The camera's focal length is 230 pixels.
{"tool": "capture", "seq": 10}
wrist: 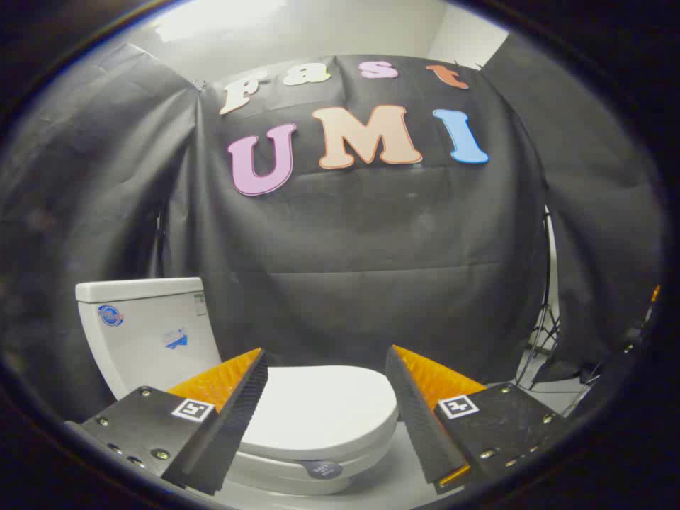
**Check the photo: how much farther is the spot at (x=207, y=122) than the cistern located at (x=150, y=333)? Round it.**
0.51 meters

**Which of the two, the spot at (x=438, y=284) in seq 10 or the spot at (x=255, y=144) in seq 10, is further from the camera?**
the spot at (x=255, y=144) in seq 10

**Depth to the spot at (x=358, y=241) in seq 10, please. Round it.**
0.74 meters

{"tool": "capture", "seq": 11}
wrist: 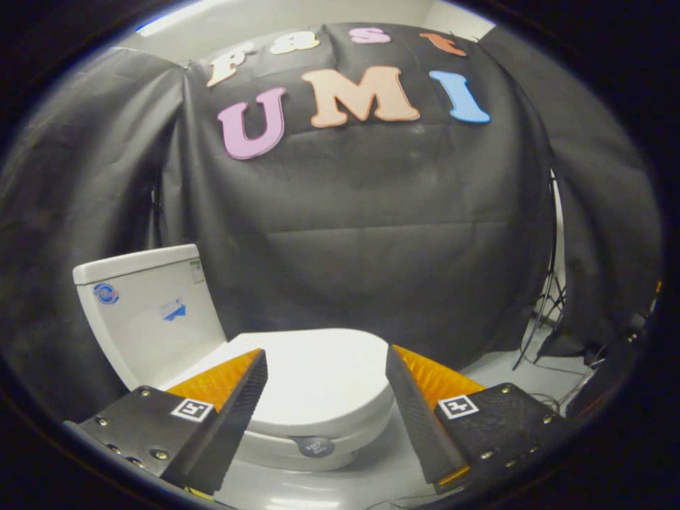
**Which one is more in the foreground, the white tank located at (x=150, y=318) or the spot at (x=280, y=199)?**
the white tank located at (x=150, y=318)

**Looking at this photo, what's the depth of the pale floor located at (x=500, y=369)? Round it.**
0.62 meters

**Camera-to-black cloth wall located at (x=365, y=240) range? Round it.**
0.70 meters

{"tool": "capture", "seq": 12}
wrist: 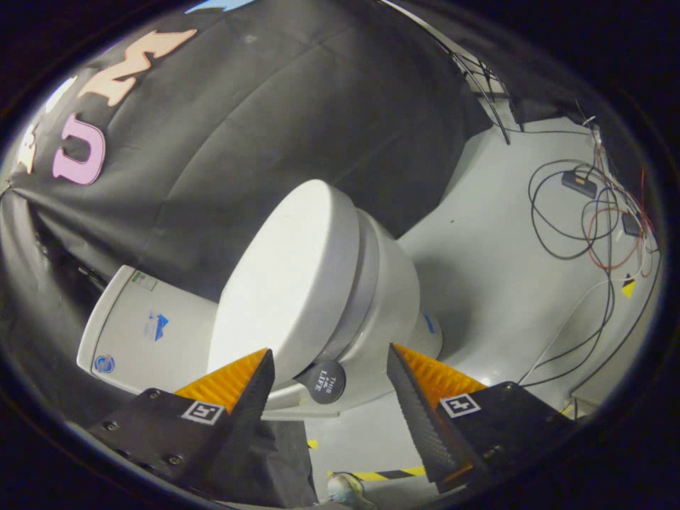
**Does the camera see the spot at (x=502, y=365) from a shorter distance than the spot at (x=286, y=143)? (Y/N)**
Y

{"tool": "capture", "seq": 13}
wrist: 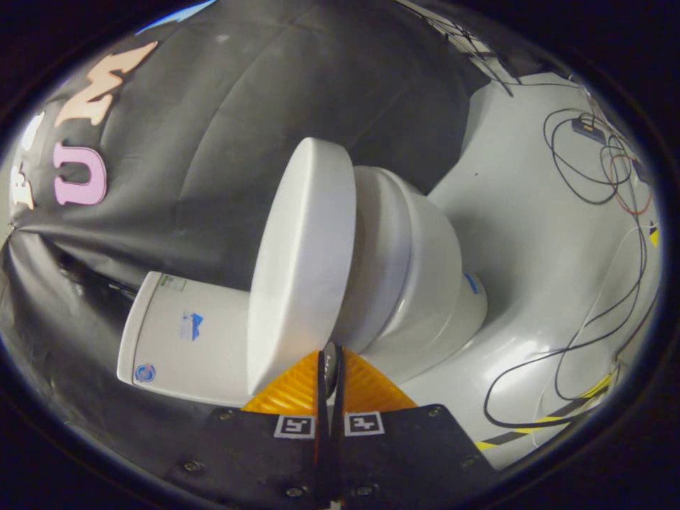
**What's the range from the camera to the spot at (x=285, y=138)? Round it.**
0.52 meters

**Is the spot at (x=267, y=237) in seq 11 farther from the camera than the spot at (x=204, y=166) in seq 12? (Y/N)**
Y

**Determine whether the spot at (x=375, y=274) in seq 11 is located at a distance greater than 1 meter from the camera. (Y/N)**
N

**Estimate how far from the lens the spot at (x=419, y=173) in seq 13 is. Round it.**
0.65 meters

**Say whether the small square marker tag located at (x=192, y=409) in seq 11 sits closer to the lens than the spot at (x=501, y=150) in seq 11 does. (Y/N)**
Y

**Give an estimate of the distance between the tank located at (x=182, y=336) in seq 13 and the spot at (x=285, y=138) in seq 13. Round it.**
0.59 meters

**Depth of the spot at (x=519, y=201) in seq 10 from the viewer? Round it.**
0.66 meters

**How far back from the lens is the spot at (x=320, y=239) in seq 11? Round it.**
0.73 meters

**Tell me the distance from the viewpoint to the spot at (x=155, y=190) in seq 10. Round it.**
0.68 meters

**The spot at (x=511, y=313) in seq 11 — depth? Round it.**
0.65 meters

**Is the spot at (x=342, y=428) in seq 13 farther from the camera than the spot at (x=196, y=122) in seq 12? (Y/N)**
N

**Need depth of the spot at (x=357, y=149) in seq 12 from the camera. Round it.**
0.57 meters

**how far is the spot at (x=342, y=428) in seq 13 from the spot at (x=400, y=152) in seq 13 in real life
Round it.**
0.69 meters

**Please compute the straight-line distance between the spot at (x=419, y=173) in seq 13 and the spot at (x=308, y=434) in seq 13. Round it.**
0.74 meters

